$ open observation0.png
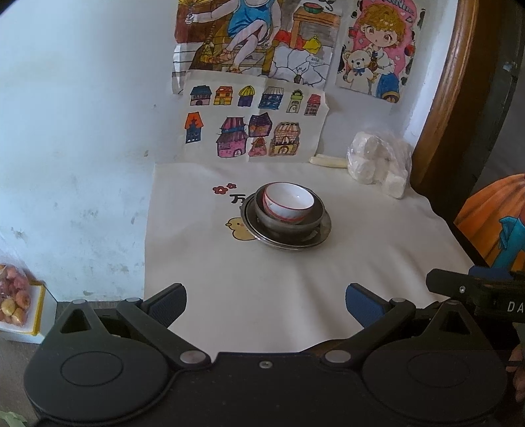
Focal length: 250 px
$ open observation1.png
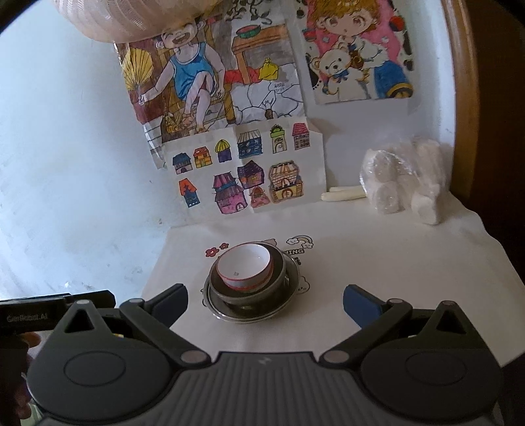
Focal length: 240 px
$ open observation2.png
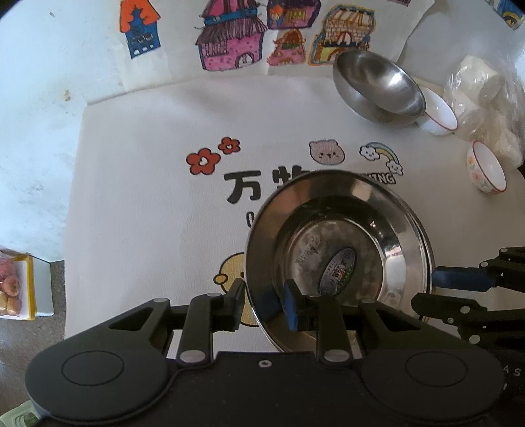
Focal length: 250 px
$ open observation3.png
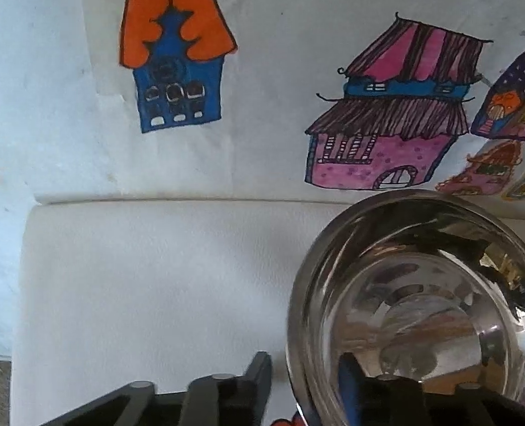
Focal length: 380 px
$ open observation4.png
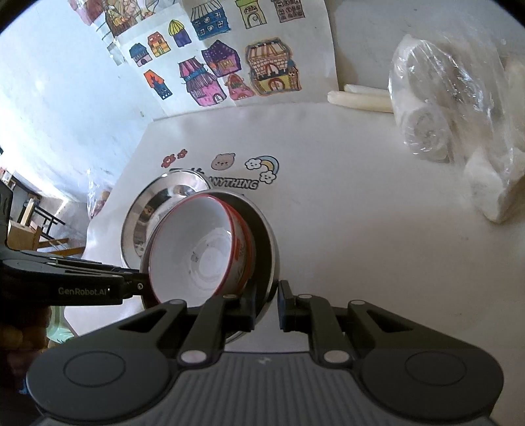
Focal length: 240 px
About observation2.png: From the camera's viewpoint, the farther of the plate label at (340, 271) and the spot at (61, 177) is the spot at (61, 177).
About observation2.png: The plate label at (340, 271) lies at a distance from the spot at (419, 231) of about 8 centimetres.
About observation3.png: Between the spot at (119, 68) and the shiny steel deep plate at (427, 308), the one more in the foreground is the spot at (119, 68).
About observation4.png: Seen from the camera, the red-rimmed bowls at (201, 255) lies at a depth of 19 centimetres.
